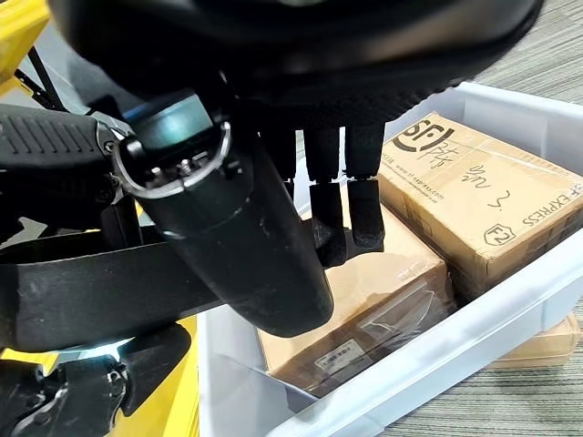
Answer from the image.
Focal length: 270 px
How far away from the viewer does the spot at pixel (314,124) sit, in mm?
80
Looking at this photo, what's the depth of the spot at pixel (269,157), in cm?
6.9
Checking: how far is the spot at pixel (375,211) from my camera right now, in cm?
12.9
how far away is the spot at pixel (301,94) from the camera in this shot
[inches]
2.3
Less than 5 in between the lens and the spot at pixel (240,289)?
yep
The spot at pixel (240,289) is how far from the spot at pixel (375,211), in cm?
8.0
